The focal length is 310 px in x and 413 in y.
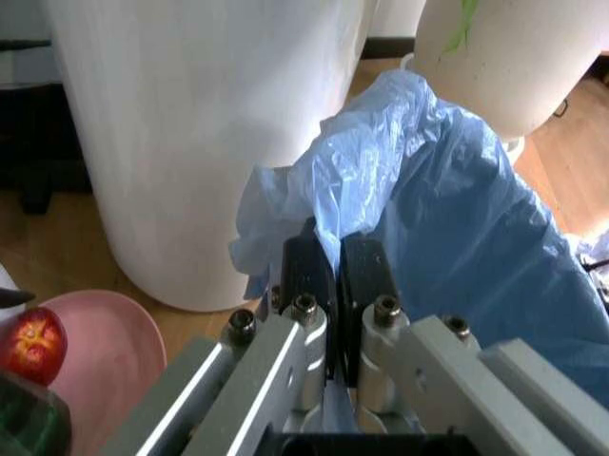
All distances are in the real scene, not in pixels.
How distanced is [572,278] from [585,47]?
2.172 ft

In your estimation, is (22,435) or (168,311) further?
(168,311)

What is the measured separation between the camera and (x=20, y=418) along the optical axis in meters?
0.28

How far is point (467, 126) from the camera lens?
19.3cm

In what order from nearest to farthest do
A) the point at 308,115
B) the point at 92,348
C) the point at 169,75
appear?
the point at 169,75 < the point at 308,115 < the point at 92,348

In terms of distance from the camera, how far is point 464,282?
230 mm

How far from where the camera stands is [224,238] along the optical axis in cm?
38.6

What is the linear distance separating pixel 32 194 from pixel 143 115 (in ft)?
1.15

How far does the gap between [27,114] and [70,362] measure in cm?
34.7

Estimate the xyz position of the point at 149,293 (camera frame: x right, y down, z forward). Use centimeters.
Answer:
(-22.9, 7.4, 46.2)

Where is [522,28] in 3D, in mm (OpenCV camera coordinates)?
(444, -300, 617)

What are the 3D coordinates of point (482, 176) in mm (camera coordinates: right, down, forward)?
(119, -25, 202)

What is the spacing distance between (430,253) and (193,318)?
0.37m

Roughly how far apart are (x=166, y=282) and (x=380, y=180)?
0.38m

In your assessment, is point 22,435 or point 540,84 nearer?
point 22,435

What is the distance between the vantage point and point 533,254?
20.9 centimetres

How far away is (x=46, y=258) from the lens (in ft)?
1.50

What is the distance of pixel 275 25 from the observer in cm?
24.8

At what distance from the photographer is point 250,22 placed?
24.1 cm

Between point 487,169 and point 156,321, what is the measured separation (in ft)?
1.44

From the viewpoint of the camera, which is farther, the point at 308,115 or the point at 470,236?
the point at 308,115

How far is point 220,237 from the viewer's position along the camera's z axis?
0.38 m

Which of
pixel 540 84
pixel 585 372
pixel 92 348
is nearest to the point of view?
pixel 585 372
